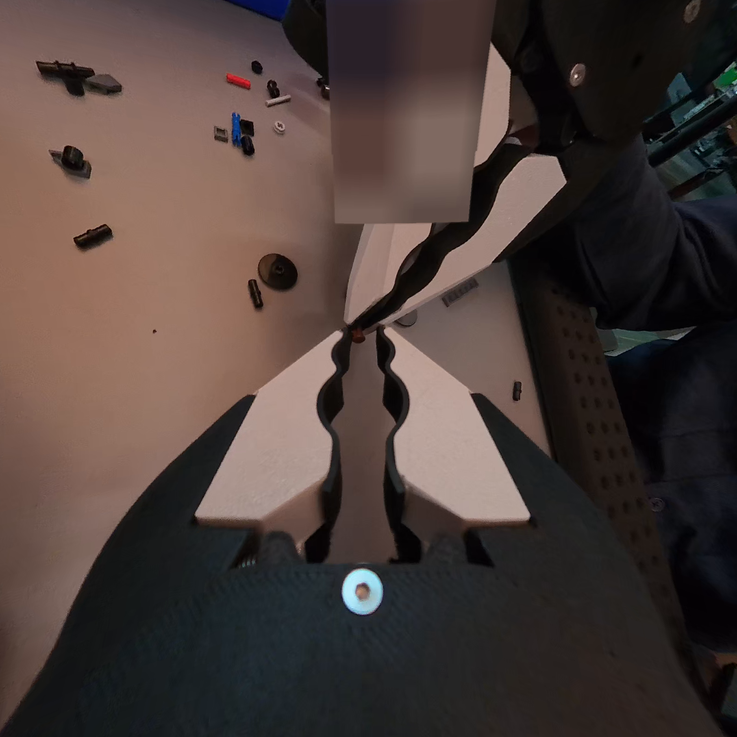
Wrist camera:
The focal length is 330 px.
**Compute the depth of the spot at 496,128 in camera coordinates. (in inches) Leave out the unit.**
4.3

**Tell me whether the spot at 59,482 is closer to the camera than the spot at 580,405. (yes/no)**
Yes

**Distance of the spot at 438,357 from the lens? (in inches) Leave out the unit.**
9.7

**How far is it from the spot at 580,405 over to the spot at 438,357? (in inches) Leave out the unit.**
5.4

**Looking at this photo, what's the depth of the spot at 591,187? (in inches) Leave out the unit.**
5.3

**I want to know how far the spot at 286,401 is from the camera. (in inches) Leave out the unit.**
3.6

**What's the camera depth reading for the spot at 480,717? (in inches) Leave out the unit.**
1.5

**Could you tell me how far apart the spot at 496,128 and the spot at 591,187 really are? (in inches) Leave out the unit.**
2.2

